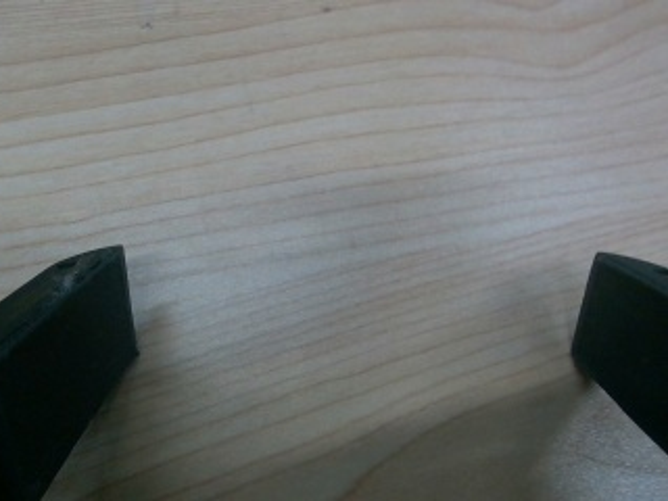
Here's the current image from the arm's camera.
Please compute the straight-line distance between the spot at pixel (x=309, y=322) and the spot at pixel (x=309, y=272). Answer in cm. Number only. 1.2
Compute the depth of the spot at pixel (x=353, y=376) in camera coordinates. Answer in cm. Number only. 9.5
distance from the spot at pixel (x=78, y=389) to the spot at pixel (x=257, y=105)? Answer in cm. Number only. 8.6
From the camera, how far is the spot at pixel (x=78, y=389)? Answer in cm. Number only. 6.9
